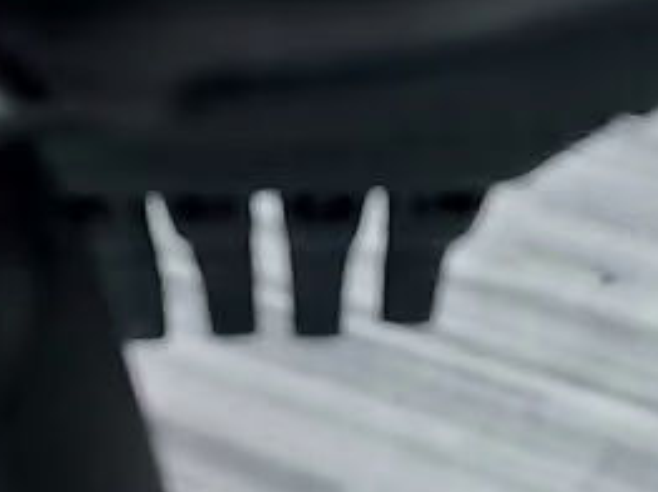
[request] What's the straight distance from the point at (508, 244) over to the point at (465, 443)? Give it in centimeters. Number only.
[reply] 18.5
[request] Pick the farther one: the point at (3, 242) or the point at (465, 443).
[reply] point at (465, 443)
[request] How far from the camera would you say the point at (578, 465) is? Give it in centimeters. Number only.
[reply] 59.4
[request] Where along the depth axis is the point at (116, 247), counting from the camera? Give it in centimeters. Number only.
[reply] 10.6
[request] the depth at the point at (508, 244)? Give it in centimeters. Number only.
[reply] 68.6
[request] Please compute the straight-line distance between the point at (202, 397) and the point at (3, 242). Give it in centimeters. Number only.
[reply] 61.7
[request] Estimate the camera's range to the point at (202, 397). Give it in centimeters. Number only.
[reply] 66.3
